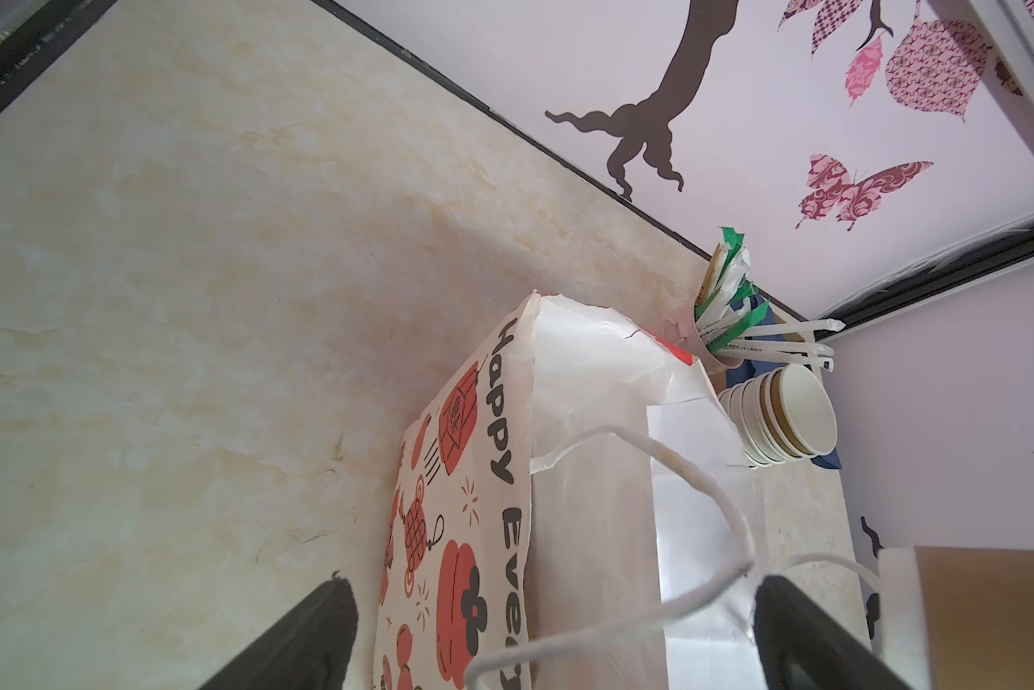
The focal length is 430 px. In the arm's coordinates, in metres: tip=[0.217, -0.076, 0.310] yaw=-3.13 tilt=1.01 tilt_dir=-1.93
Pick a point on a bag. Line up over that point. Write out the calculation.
Bag: pixel (516, 479)
Going straight down, the gripper lands at: (353, 587)
Error right in the image ≈ 0.017 m
Error up in the image ≈ 0.037 m
Image right, in the arm's axes = (cos(yaw), sin(yaw)) = (cos(-3.13), sin(-3.13)) = (-1.000, -0.012)
Image up, in the arm's axes = (-sin(yaw), cos(yaw)) = (0.012, -1.000)
Move = error right × image right + error up × image up = 0.017 × (-1.000, -0.012) + 0.037 × (0.012, -1.000) = (-0.017, -0.037) m
Target = tip + move = (0.217, -0.076) + (-0.017, -0.037) = (0.200, -0.113) m
Distance to move = √((-0.017)² + (-0.037)²) = 0.041 m
Lined up already (within 0.02 m)? 0.041 ≥ 0.02, so no
